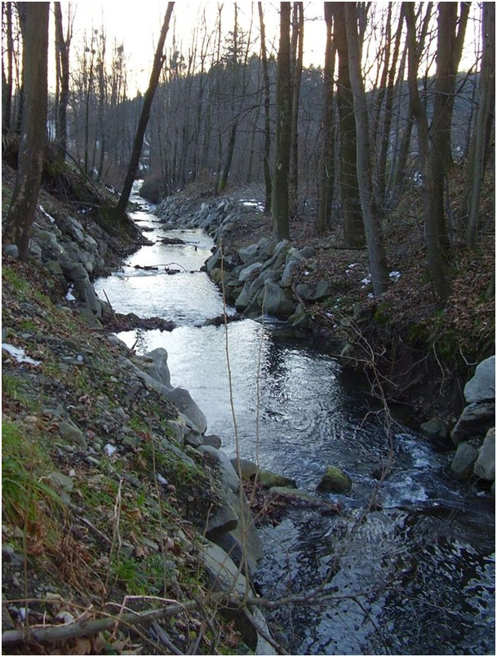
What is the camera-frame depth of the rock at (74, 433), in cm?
378.7
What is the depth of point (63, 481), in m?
3.125
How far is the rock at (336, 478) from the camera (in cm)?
598.4
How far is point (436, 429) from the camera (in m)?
7.430
